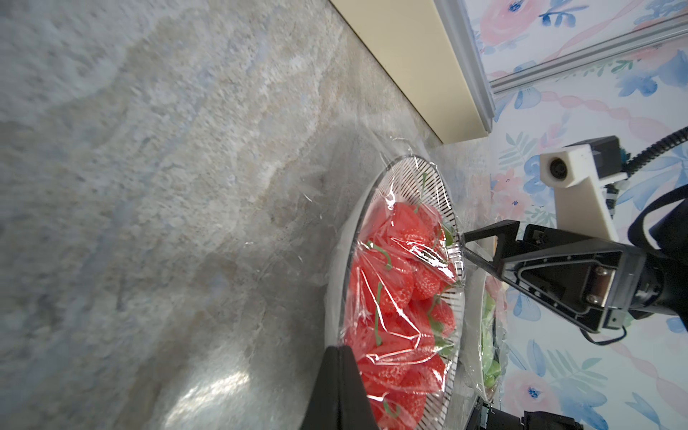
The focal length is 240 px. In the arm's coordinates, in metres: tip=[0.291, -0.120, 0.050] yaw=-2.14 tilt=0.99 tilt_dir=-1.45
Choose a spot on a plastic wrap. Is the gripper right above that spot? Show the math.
Plastic wrap: at (395, 290)
Where the gripper would land: (279, 330)
Offset right in the image ≈ 0.057 m
Offset up in the image ≈ 0.014 m
Image right, in the arm's axes = (cos(yaw), sin(yaw)) = (cos(-2.14), sin(-2.14)) = (-0.539, -0.842)
Image up, in the arm's axes = (-sin(yaw), cos(yaw)) = (0.842, -0.539)
Move = offset right × image right + offset up × image up = 0.057 × (-0.539, -0.842) + 0.014 × (0.842, -0.539) = (-0.019, -0.056) m
Target = tip + move = (0.291, -0.120) + (-0.019, -0.056) = (0.272, -0.176) m
Distance to move = √((-0.019)² + (-0.056)²) = 0.059 m
Lined up (within 0.02 m)? 0.059 ≥ 0.02, so no
